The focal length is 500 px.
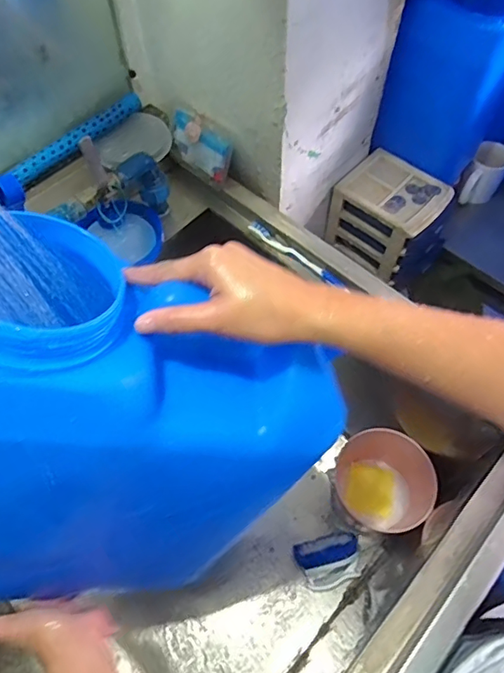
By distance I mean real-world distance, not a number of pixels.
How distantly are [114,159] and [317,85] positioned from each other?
0.295 meters

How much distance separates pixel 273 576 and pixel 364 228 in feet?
2.085

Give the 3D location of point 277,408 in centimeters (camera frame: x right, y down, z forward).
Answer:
(2.0, 5.6, 38.8)

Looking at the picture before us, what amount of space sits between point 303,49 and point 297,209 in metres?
0.262

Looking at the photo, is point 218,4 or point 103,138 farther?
point 103,138

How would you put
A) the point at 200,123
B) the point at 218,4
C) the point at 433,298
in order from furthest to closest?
the point at 433,298, the point at 200,123, the point at 218,4

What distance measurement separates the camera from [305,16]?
1.721 feet

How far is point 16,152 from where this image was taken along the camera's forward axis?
0.673 m

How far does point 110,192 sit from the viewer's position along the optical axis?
0.630 m

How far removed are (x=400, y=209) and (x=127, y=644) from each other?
857 millimetres

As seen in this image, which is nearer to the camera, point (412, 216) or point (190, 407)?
point (190, 407)

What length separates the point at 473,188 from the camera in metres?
1.014

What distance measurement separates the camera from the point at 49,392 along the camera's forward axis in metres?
0.300

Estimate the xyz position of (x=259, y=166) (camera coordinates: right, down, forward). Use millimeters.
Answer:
(11, -248, 716)

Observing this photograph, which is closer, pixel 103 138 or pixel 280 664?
pixel 103 138

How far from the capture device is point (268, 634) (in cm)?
84.3

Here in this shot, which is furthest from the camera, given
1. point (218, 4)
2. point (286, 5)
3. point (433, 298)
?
point (433, 298)

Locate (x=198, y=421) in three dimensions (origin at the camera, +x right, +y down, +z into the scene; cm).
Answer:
(-3.9, 6.3, 37.2)

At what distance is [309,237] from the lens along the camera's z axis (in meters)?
0.686

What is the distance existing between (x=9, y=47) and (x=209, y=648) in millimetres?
911

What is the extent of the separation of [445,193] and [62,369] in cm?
76.9

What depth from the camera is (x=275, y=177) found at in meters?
0.703

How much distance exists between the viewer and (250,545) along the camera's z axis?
35.39 inches
